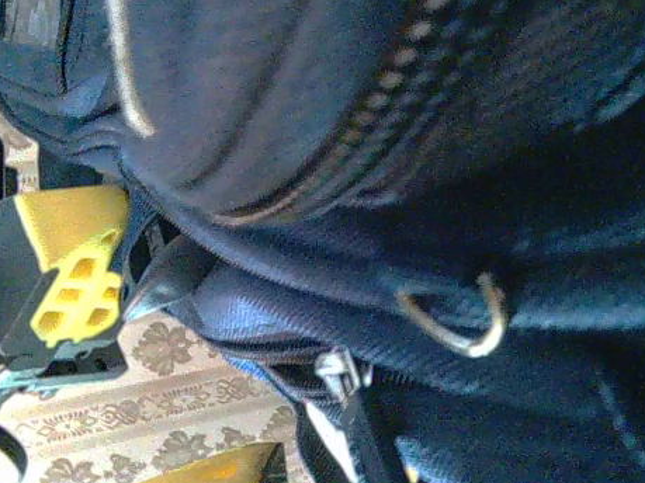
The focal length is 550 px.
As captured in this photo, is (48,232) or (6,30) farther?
(6,30)

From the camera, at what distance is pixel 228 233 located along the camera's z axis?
0.10 metres

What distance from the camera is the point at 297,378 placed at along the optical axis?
0.12m

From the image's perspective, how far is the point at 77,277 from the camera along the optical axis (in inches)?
8.53

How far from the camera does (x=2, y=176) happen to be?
28.3 cm

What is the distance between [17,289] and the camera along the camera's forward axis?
20.6 cm

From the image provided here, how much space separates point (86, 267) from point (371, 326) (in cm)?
16.9

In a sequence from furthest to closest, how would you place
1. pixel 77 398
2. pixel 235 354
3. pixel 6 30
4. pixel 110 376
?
1. pixel 77 398
2. pixel 110 376
3. pixel 6 30
4. pixel 235 354

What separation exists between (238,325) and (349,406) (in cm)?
4.4

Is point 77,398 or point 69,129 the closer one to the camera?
point 69,129

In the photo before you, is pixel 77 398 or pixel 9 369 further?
pixel 77 398

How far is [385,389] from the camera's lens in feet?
0.28

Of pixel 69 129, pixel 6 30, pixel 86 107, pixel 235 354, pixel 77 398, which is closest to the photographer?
pixel 235 354

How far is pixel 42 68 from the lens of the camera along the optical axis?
0.709 feet

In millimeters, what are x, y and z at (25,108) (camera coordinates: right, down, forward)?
(-126, -57, 247)

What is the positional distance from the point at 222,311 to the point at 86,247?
4.11 inches

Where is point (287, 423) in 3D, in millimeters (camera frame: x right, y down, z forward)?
(-46, 243, 734)

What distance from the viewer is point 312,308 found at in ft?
0.30

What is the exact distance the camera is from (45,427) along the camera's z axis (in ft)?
2.20

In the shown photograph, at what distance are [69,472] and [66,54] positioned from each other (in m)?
0.63

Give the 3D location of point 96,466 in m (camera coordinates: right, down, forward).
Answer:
(-0.274, 0.275, 0.685)

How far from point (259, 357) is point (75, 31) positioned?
0.450 ft

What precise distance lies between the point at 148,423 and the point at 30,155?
0.35m
